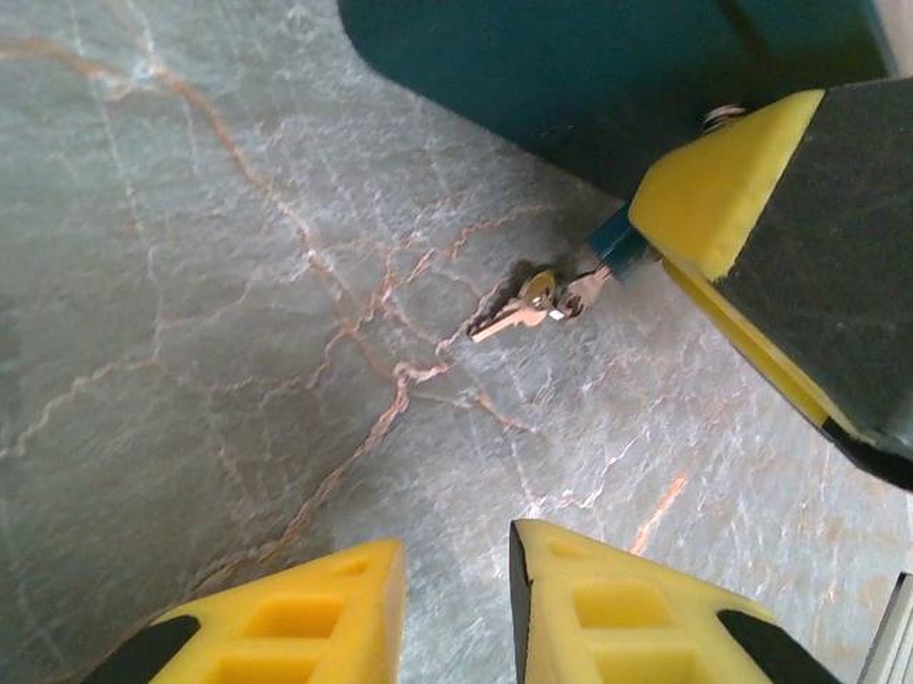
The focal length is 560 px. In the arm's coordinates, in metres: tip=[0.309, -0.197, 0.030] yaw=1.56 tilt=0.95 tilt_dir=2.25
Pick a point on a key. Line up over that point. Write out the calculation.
Key: at (521, 307)
Spot straight below the gripper: (384, 532)
Error right in the image ≈ 0.040 m
Error up in the image ≈ 0.047 m
Image right, in the arm's axes = (cos(yaw), sin(yaw)) = (cos(1.56), sin(1.56)) = (0.011, 1.000)
Image up, in the arm's axes = (-sin(yaw), cos(yaw)) = (-1.000, 0.011)
Move = error right × image right + error up × image up = 0.040 × (0.011, 1.000) + 0.047 × (-1.000, 0.011) = (-0.047, 0.041) m
Goal = tip + move = (0.309, -0.197) + (-0.047, 0.041) = (0.262, -0.156) m
Length of the move = √((-0.047)² + 0.041²) = 0.062 m
Lined up before the move (within 0.02 m)? 0.062 ≥ 0.02, so no
